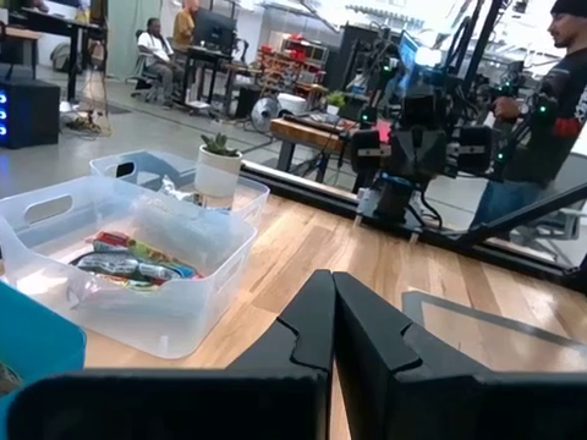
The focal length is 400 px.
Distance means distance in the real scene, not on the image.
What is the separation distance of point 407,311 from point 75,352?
0.38 m

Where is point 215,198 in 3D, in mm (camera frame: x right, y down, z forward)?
(-136, -38, 700)

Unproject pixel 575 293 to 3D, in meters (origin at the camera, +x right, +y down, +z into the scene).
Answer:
(0.501, 0.131, 0.685)

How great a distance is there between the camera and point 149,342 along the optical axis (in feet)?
1.07

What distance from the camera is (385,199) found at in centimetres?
74.2

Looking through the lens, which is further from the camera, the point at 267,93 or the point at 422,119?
the point at 267,93

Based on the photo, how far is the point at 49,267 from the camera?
0.32 meters

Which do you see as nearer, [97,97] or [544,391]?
[544,391]

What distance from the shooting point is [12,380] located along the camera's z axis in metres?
0.24

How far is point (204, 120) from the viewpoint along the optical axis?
4.86 metres

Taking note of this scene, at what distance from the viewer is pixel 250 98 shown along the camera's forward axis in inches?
192.32

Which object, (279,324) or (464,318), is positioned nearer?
(279,324)

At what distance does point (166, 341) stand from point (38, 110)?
329.4 centimetres

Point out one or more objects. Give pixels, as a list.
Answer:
- person (543, 110)

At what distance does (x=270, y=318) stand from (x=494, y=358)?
25.7 centimetres

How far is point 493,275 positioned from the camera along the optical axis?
0.67 metres

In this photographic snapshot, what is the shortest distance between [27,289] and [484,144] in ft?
1.79

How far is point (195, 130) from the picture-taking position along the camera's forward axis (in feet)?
14.91
